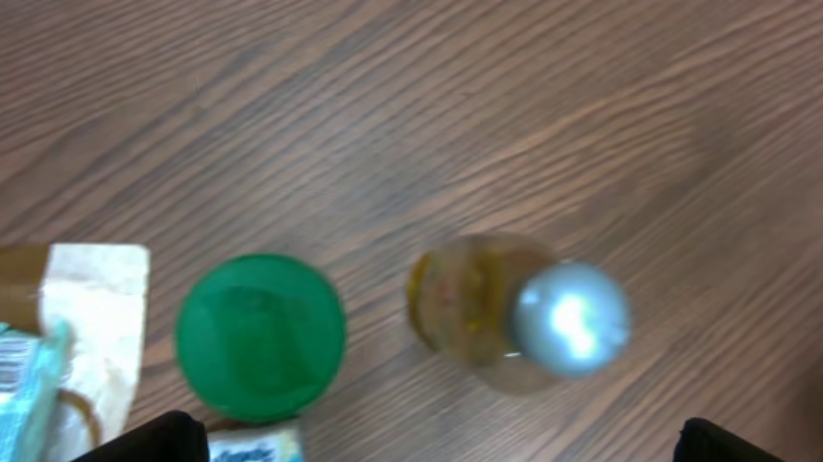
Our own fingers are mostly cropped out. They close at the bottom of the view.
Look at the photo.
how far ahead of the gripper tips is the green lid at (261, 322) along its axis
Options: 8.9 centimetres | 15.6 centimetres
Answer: 8.9 centimetres
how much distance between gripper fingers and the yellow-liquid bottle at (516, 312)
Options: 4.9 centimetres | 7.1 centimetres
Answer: 4.9 centimetres
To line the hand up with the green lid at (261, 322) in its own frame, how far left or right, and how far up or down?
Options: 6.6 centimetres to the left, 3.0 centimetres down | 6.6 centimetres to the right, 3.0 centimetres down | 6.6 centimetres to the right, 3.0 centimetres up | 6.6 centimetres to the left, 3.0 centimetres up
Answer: 6.6 centimetres to the left, 3.0 centimetres down
